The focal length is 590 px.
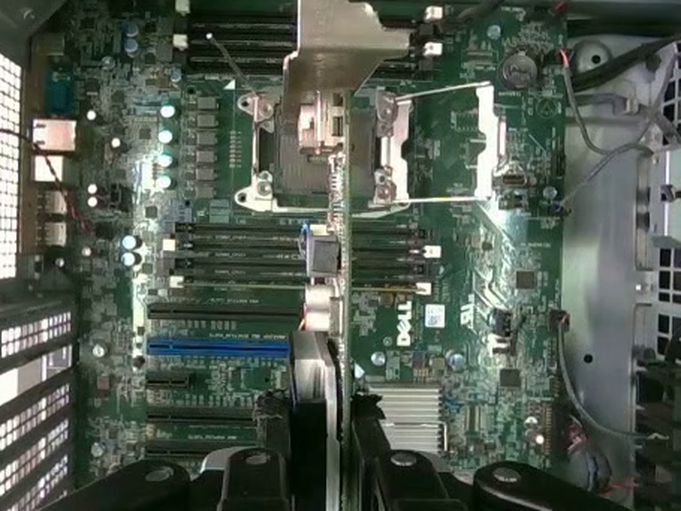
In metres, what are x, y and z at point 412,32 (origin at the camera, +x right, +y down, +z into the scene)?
(0.042, -0.131, 0.347)

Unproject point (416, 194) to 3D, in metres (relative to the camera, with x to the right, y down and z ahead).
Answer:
(0.044, -0.036, 0.352)

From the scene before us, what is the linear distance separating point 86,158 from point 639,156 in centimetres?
33.6

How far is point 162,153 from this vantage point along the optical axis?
13.25 inches

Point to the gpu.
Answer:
(324, 324)

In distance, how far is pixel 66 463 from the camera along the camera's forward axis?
0.322 meters

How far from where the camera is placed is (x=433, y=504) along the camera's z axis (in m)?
0.094

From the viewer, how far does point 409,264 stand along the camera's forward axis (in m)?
0.349

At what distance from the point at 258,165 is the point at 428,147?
3.97 inches

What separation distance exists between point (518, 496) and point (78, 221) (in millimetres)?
299

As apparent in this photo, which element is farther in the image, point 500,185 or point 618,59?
point 618,59

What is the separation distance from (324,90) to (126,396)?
25.9 cm

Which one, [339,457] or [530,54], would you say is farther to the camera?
[530,54]

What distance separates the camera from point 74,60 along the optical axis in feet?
1.086

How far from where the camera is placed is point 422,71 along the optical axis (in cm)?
34.0

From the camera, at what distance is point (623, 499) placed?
0.358 meters

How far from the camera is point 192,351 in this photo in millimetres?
332

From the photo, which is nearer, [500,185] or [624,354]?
[500,185]
